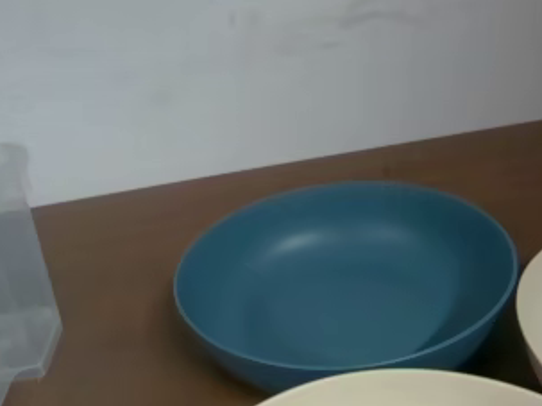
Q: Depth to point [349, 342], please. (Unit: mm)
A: Maybe 360 millimeters.
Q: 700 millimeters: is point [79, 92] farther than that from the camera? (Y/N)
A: N
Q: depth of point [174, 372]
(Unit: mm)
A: Roughly 356 millimeters.
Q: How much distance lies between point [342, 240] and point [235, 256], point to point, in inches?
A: About 3 inches.
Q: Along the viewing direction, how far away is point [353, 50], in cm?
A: Maybe 59 centimeters.
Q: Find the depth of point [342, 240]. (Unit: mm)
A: 447 millimeters from the camera.
